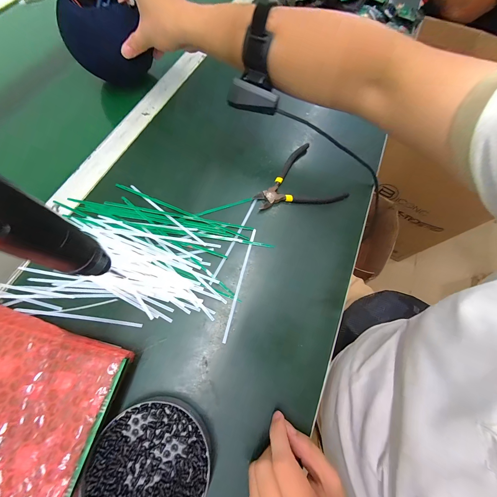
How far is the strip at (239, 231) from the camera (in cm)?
32.1
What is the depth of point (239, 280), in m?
0.29
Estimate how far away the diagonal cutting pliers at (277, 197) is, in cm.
34.9
